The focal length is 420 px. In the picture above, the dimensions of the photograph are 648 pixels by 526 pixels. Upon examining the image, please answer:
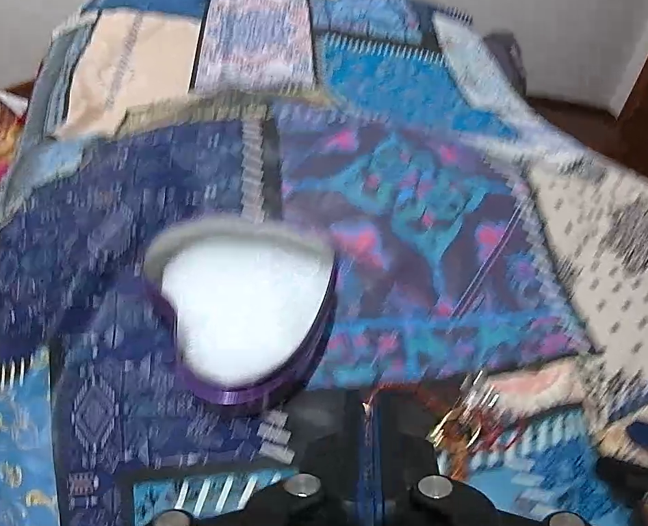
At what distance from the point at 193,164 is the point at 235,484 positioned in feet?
0.658

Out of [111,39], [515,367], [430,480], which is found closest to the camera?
[430,480]

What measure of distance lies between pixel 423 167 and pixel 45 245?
26.9cm

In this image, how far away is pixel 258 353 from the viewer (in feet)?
0.592

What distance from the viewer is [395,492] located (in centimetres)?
7.9

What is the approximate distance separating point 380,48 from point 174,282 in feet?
1.824

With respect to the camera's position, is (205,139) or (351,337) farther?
(205,139)

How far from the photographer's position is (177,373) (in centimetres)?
19.3

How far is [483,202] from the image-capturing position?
0.942 ft

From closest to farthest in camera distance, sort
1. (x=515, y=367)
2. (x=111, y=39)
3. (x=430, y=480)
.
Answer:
(x=430, y=480)
(x=515, y=367)
(x=111, y=39)

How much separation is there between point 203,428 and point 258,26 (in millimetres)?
608

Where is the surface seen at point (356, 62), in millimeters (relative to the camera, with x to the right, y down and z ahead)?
(42, -302, 580)

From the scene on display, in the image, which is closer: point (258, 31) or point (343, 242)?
point (343, 242)

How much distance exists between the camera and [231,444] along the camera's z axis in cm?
17.2

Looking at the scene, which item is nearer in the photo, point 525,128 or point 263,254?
point 263,254

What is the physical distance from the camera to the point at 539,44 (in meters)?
1.490

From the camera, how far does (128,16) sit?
507 millimetres

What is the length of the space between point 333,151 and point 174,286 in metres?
0.150

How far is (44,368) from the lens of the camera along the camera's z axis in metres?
0.184

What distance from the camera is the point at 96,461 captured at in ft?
0.539

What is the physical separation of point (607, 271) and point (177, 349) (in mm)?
303

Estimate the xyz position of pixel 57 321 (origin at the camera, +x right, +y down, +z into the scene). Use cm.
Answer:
(-14.9, 2.9, 19.7)

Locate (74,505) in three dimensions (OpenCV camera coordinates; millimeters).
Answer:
(-126, 113, 153)
